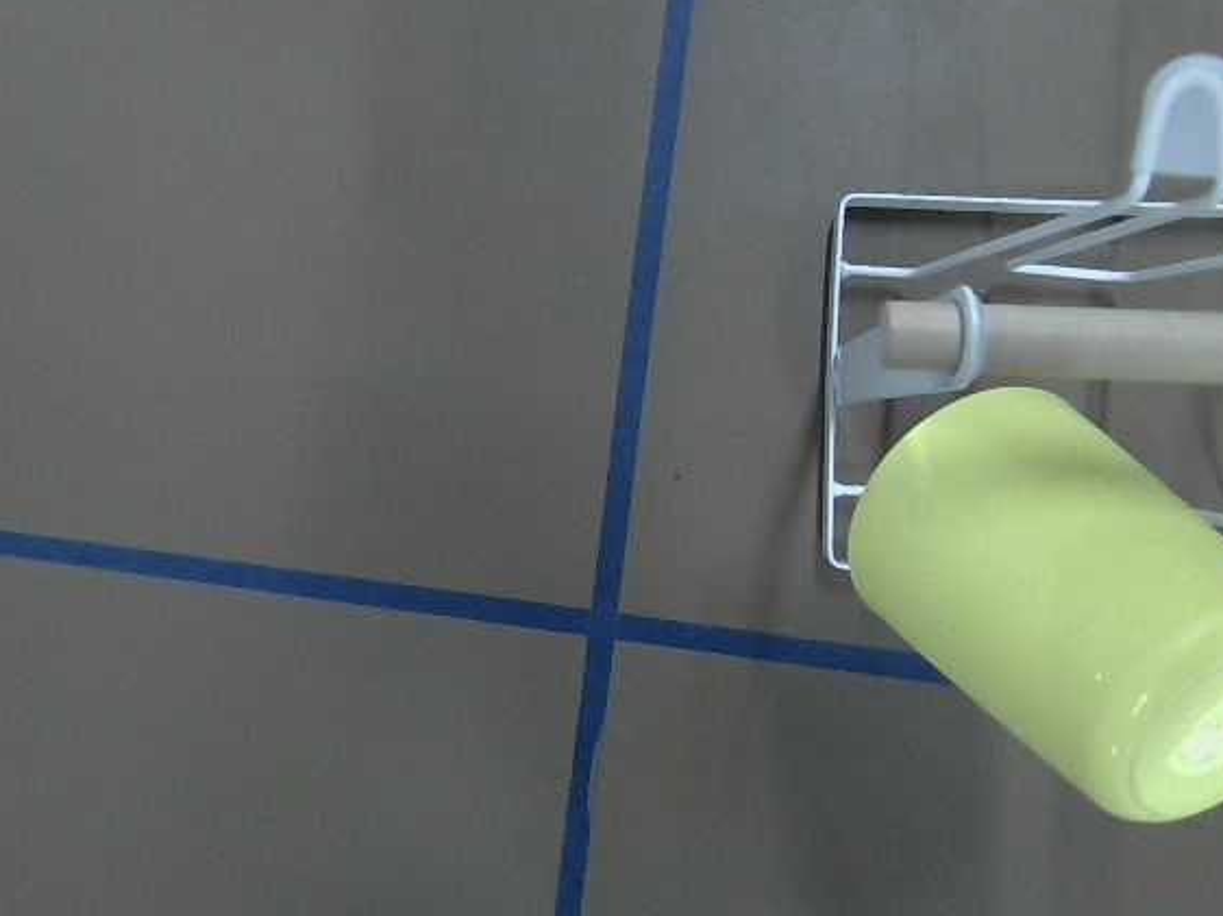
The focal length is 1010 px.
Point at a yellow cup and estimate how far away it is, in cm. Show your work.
Location: (1021, 551)
Endpoints: (989, 713), (1176, 498)
Span in pixels = sqrt((1176 - 989)**2 + (713 - 498)**2) = 285 px
Actual span ~ 6.3 cm
Distance from the camera = focal length * actual span / span in pixels = 1010 * 6.3 / 285 = 22.3 cm
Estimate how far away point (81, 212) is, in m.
0.40
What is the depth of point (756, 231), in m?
0.37
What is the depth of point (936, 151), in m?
0.36
